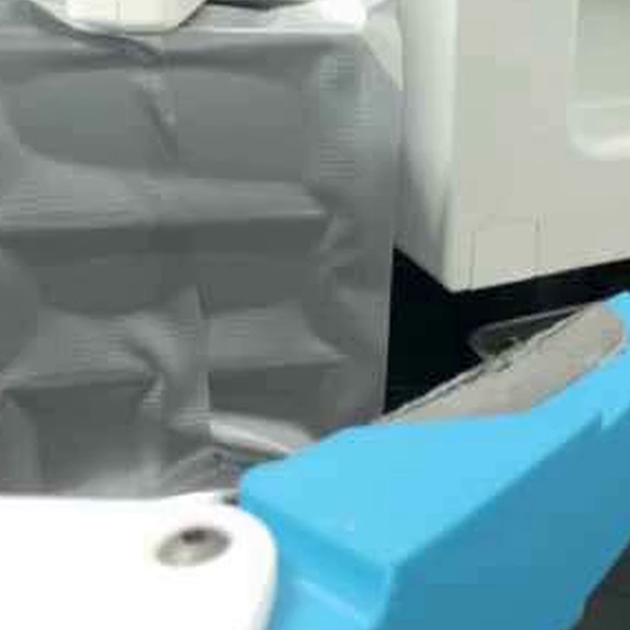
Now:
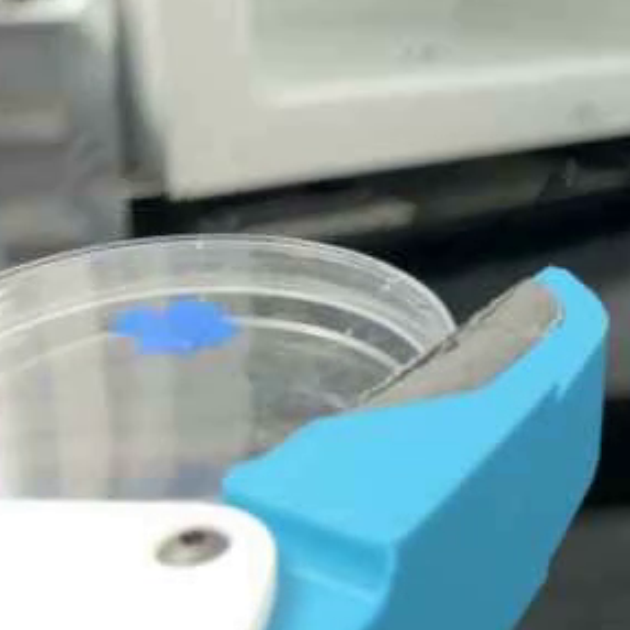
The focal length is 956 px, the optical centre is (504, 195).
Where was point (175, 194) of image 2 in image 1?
[453, 283]
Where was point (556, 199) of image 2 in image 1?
out of view
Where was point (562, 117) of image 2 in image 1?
out of view
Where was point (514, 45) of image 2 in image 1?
out of view
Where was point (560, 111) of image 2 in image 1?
out of view
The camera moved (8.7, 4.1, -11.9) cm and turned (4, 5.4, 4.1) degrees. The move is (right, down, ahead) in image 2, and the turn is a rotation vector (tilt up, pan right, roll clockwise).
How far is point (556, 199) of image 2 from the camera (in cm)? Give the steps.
Match in image 1: out of view, so can't triangulate
Depth by eye ≈ 40.6 cm
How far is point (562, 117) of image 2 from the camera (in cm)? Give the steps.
Match in image 1: out of view, so can't triangulate
Depth by eye ≈ 45.3 cm
